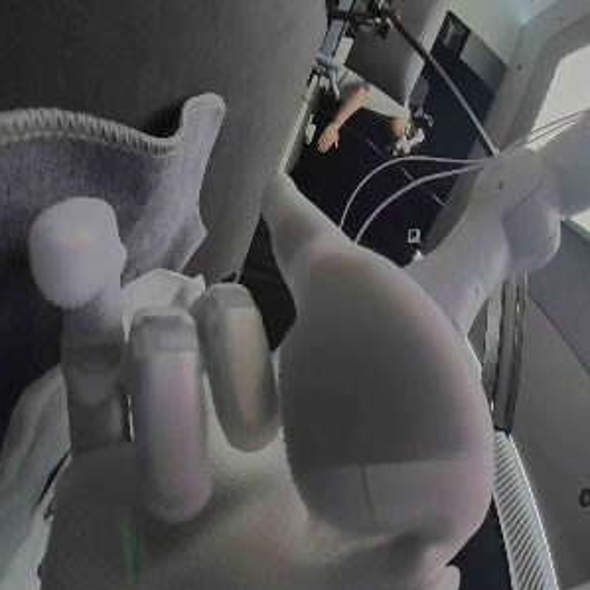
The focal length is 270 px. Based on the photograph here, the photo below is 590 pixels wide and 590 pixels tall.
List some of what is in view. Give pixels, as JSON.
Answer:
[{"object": "stitched hem", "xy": [26, 127]}]

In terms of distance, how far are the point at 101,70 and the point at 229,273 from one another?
1.520ft

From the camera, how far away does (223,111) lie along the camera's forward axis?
0.153 meters

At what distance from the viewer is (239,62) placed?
149 millimetres

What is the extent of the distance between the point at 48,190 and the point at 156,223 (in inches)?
3.16

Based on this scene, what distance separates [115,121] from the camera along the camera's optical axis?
0.073 meters

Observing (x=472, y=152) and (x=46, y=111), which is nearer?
(x=46, y=111)

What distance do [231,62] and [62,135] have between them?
12.1cm

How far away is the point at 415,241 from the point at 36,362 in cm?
266.0

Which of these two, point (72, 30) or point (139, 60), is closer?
point (72, 30)

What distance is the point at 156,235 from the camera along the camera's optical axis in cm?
14.1

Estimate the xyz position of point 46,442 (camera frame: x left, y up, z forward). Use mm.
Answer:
(120, -60, 87)

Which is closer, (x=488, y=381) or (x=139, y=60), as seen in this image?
(x=139, y=60)

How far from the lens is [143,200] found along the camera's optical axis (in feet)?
0.315

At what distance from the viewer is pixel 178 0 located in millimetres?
70

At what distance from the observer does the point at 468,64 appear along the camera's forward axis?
6.114 ft

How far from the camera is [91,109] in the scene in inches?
2.37

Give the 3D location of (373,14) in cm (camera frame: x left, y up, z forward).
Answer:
(-21.1, 55.2, 50.8)
